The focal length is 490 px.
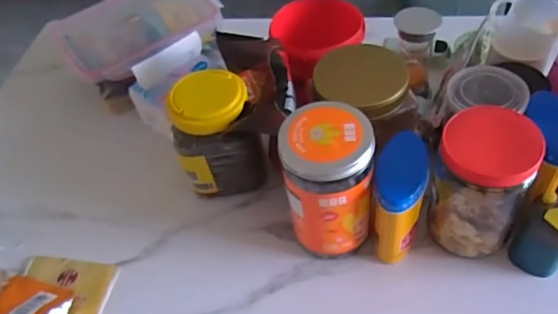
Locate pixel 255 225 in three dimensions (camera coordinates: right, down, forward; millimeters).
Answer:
(-29, 89, 632)

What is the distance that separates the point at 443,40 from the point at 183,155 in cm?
47.3

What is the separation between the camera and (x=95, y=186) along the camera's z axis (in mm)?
718

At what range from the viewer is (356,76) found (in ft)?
1.840

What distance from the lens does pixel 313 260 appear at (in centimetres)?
58.3

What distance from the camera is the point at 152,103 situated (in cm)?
71.4

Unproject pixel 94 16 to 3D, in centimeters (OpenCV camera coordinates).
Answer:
(-30.9, -23.5, 85.4)

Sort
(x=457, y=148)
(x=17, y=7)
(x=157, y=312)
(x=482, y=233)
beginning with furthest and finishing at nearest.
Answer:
(x=17, y=7), (x=157, y=312), (x=482, y=233), (x=457, y=148)

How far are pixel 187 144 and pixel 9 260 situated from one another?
27.9 cm

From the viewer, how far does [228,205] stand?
657 millimetres

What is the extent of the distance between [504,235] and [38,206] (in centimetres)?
61.4

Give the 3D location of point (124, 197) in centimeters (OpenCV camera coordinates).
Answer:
(-21.6, 5.8, 69.7)

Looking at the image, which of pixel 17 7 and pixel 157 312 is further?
pixel 17 7

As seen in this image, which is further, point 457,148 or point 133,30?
point 133,30

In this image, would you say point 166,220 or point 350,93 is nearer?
point 350,93

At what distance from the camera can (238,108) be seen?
0.574 meters

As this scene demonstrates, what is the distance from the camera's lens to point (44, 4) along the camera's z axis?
2.157 m

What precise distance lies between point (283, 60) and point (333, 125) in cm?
15.5

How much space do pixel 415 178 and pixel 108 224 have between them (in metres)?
0.415

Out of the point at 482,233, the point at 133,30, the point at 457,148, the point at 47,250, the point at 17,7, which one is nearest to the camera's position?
the point at 457,148

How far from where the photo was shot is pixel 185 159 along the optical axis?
23.71 inches

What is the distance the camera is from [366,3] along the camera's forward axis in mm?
1654

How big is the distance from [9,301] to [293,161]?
1.239ft
